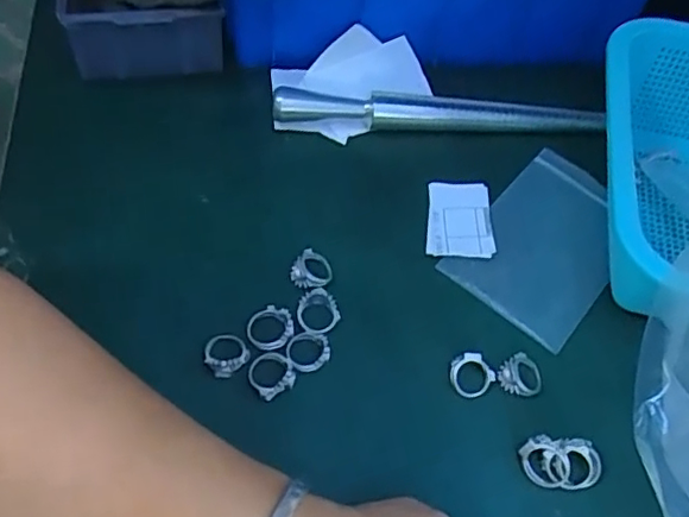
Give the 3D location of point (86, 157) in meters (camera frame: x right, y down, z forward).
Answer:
(-0.157, -0.061, 0.407)

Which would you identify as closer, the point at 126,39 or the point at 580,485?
the point at 580,485

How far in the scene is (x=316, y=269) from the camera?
370mm

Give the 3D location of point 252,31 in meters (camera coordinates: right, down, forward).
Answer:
(-0.057, -0.142, 0.419)

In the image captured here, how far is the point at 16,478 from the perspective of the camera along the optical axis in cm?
24.5

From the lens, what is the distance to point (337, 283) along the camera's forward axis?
364mm

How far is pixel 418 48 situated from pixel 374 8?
4.9cm

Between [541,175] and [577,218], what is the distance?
0.120ft

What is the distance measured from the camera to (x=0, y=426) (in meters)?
0.242

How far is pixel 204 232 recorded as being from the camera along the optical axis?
38.2 centimetres

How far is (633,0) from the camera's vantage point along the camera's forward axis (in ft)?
1.403

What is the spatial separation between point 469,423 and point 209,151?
22.3 centimetres

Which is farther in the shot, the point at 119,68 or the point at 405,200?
the point at 119,68

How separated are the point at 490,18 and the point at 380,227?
16.2 centimetres

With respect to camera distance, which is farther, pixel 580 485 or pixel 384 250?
pixel 384 250

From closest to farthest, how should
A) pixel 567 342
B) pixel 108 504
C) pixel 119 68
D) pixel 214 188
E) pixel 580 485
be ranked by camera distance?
pixel 108 504, pixel 580 485, pixel 567 342, pixel 214 188, pixel 119 68

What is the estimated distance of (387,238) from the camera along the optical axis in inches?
15.05

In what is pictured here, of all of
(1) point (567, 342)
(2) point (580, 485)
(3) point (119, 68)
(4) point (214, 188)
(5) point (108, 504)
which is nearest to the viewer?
(5) point (108, 504)

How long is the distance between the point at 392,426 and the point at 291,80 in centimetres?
22.7

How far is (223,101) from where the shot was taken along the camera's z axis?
17.10 inches

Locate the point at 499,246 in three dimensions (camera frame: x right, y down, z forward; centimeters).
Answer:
(8.9, -0.7, 38.5)

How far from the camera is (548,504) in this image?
31.5cm

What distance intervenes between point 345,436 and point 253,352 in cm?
6.2
